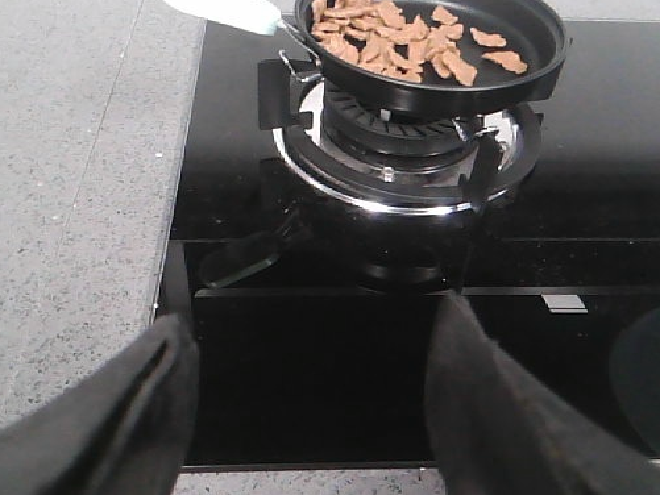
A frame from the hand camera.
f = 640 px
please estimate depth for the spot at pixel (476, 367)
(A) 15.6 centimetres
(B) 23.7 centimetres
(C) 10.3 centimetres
C

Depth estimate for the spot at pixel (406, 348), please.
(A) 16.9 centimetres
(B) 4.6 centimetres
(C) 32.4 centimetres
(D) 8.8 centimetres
C

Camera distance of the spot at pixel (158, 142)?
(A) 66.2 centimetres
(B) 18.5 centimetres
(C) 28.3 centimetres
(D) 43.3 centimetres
D

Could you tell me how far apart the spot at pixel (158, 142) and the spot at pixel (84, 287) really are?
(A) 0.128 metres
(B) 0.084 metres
A

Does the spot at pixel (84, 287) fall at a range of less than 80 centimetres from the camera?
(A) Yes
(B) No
A

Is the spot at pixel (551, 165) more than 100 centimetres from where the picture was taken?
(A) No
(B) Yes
A

